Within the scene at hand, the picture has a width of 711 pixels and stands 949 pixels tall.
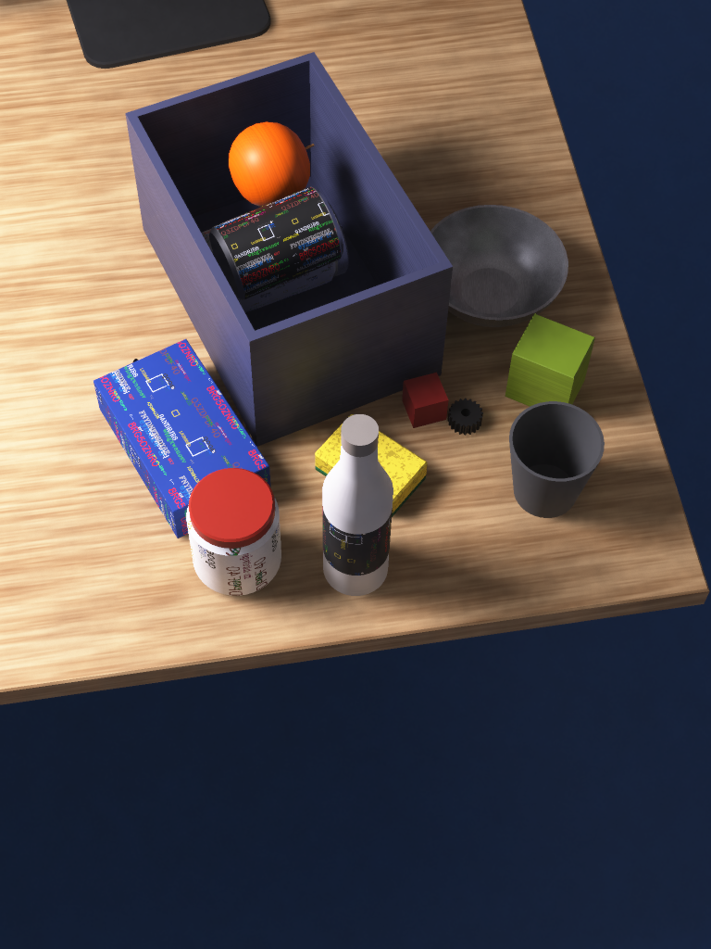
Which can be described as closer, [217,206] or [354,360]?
[354,360]

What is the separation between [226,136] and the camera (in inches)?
61.47

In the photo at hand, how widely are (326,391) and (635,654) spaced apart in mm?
955

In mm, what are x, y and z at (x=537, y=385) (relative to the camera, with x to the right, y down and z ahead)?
(175, -86, 1486)

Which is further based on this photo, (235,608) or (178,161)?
(178,161)

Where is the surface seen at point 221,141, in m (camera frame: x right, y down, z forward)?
(-0.136, -0.337, 1.564)

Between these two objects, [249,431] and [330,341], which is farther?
[249,431]

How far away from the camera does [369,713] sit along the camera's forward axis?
219.2cm

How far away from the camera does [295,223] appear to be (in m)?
1.436

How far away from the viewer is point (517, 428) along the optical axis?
1.415m

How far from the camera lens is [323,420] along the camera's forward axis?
4.944 ft

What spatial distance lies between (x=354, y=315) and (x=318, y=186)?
323 millimetres

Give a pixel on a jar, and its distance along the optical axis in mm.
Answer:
[234, 531], 1325 mm

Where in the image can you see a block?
(425,399)

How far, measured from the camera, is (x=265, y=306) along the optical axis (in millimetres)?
1577

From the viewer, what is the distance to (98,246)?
1618 mm

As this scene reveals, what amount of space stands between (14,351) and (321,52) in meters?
0.523

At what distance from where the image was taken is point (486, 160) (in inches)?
66.51

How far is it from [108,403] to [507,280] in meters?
0.437
